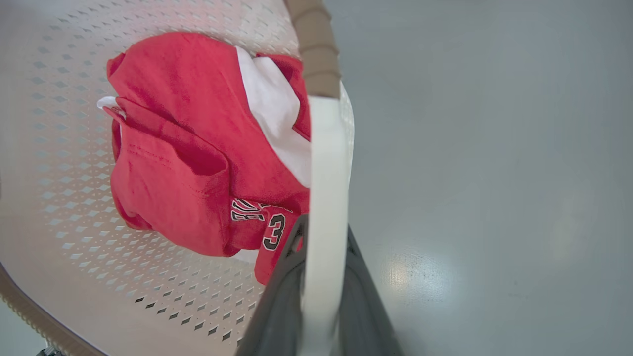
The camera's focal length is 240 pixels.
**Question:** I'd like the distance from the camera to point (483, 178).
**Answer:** 13.0 inches

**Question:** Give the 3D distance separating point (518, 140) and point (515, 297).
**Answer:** 8.6 inches

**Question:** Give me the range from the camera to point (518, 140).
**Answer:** 12.4 inches

